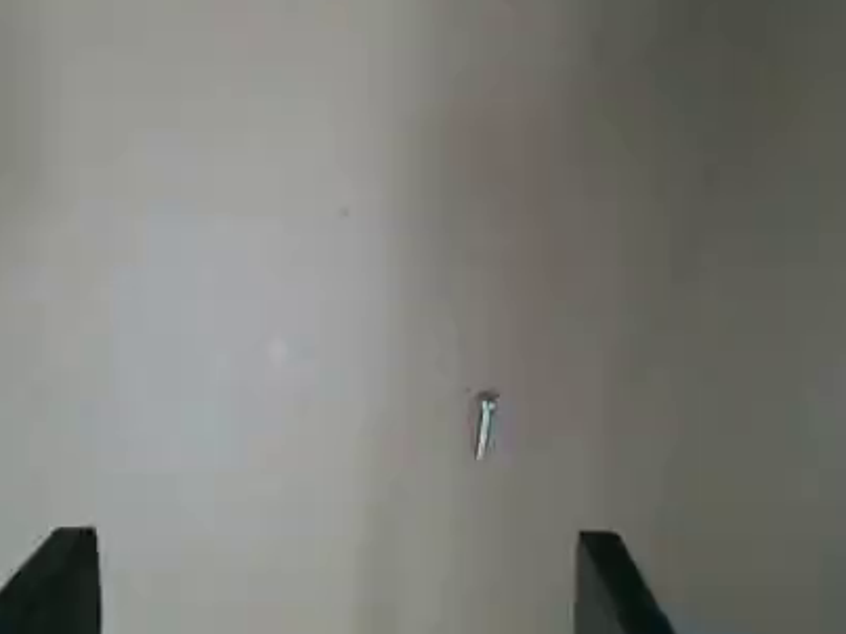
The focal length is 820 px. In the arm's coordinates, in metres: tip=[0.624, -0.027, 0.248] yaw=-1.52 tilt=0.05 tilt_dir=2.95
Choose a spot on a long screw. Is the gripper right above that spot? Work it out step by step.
Long screw: at (483, 427)
Spot straight below the gripper: (383, 290)
Gap right in the image ≈ 0.050 m
Gap up in the image ≈ -0.072 m
Image right, in the arm's axes = (cos(yaw), sin(yaw)) = (cos(-1.52), sin(-1.52)) = (0.051, -0.999)
Image up, in the arm's axes = (-sin(yaw), cos(yaw)) = (0.999, 0.051)
Move = gap right × image right + gap up × image up = 0.050 × (0.051, -0.999) + (-0.072) × (0.999, 0.051) = (-0.069, -0.054) m
New position = tip + move = (0.624, -0.027) + (-0.069, -0.054) = (0.555, -0.081) m
Distance to move = √((-0.069)² + (-0.054)²) = 0.088 m
Lined up (within 0.02 m)? 0.088 ≥ 0.02, so no
